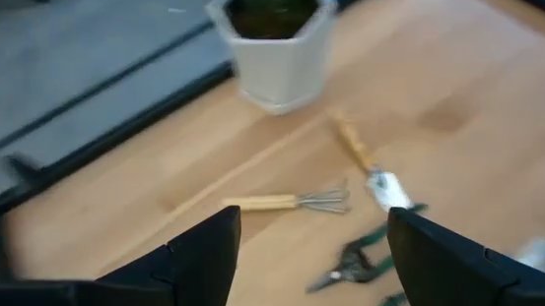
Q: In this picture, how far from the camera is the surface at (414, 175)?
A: about 397 mm
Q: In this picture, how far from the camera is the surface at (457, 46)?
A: about 490 mm
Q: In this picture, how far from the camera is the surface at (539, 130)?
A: about 403 mm
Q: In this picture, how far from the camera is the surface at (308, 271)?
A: about 357 mm
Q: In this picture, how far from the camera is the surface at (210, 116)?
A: about 487 mm
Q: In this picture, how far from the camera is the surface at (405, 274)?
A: about 90 mm
